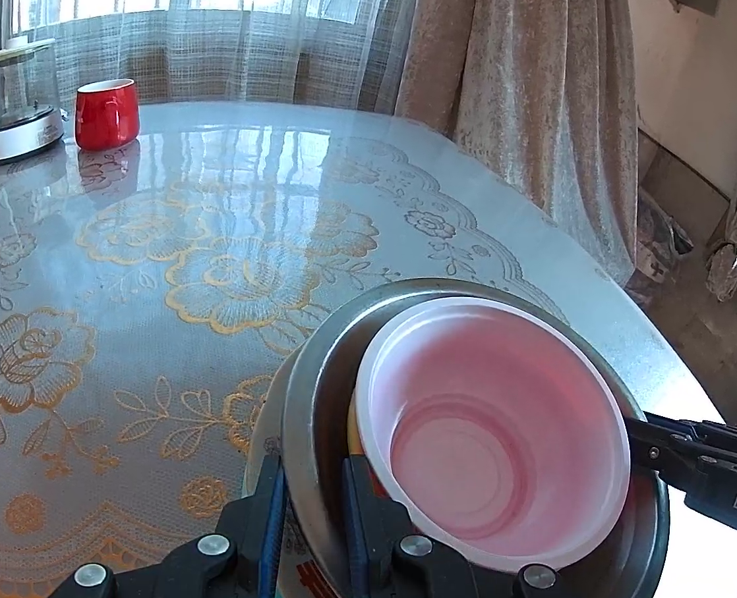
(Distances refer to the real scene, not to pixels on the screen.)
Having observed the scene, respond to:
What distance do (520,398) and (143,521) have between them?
18.5cm

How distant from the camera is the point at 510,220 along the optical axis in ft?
1.708

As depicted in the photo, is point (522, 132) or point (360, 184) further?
point (522, 132)

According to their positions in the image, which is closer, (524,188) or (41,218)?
(41,218)

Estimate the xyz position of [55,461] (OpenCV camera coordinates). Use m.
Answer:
(-0.153, 0.075, 0.143)

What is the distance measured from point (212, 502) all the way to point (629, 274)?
5.467 ft

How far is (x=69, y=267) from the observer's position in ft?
0.818

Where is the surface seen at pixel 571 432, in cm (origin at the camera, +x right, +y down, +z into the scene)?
(9.5, 5.7, 16.2)

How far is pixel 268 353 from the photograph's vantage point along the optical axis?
236mm

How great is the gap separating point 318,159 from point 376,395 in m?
0.434

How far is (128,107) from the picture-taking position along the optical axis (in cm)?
41.4

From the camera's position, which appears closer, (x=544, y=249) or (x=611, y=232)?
(x=544, y=249)

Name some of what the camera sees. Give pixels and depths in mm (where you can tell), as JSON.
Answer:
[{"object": "red mug", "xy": [107, 114], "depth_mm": 391}, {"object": "yellow bowl", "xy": [354, 427], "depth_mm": 123}, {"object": "white-lined red bowl", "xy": [496, 434], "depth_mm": 184}, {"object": "steel bowl", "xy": [318, 388], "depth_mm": 133}, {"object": "glass kettle", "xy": [15, 98]}, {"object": "lace-patterned tablecloth", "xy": [120, 296]}]

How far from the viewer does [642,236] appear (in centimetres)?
170.9

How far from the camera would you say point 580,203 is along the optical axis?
3.755 feet

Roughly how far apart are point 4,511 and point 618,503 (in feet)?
0.891

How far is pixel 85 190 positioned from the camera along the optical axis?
1.114 ft

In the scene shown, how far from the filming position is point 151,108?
59.3cm
